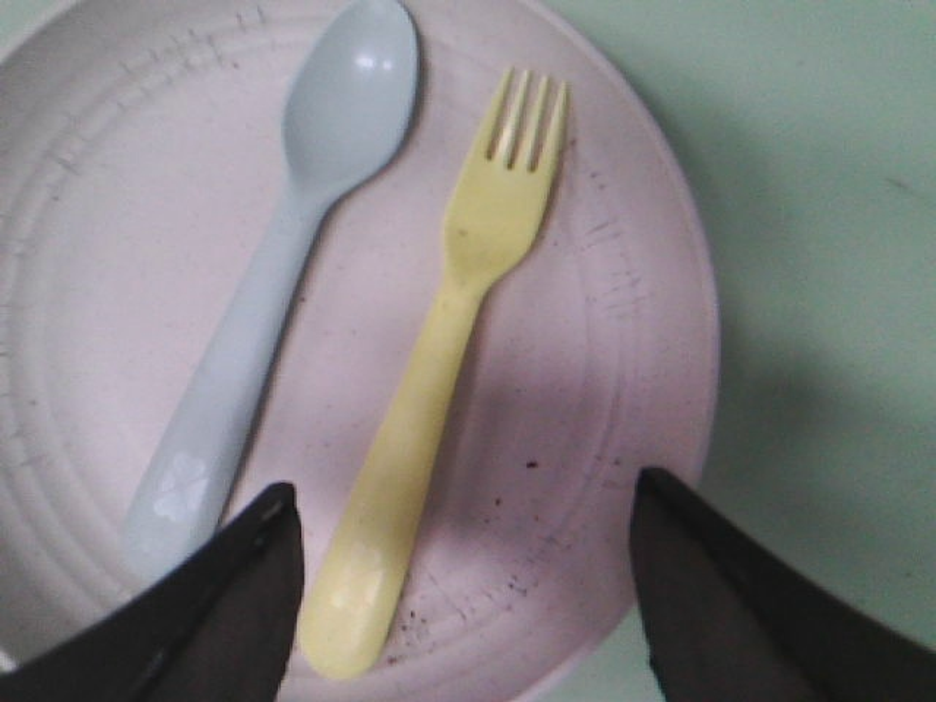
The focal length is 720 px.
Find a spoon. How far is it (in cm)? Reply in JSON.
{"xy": [348, 106], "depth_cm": 18.8}
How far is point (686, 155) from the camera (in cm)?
20.2
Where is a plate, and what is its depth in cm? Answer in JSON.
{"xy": [141, 160], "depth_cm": 19.4}
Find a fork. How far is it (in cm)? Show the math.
Position in the image: (499, 201)
Endpoints: (322, 675), (546, 76)
Size in pixels = √((546 − 322)² + (675 − 76)²) = 640 px
Real size ≈ 16.1 cm
Distance = focal length × real size / size in pixels = 720 × 16.1 / 640 = 18.1 cm
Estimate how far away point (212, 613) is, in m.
0.08
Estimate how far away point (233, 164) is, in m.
0.20
